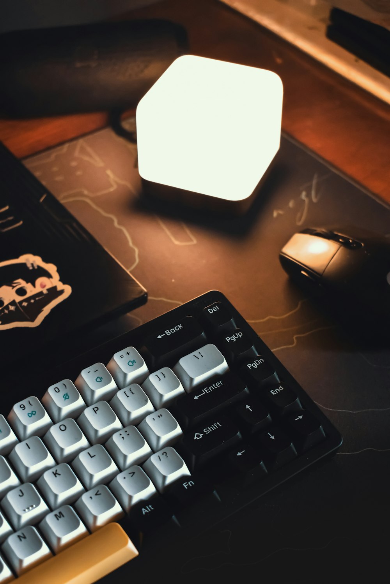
Between the white keycap near (200, 366) and the glowing cube lamp near (208, 132), the nearer to the camera turns out to be the white keycap.
The arrow key near (304, 430) sits 44 centimetres from the camera.
The distance from the white keycap near (200, 366) to the glowing cube lamp near (208, 132) is 16 centimetres.
The distance separating the arrow key near (304, 430) and the spot at (379, 480) is roughly 5 centimetres.
As for the spot at (278, 233) and the spot at (379, 480), the farther away is the spot at (278, 233).
In camera coordinates, the spot at (25, 224) has a depth of 54 centimetres.
The spot at (78, 337) is at a depth of 50 centimetres.
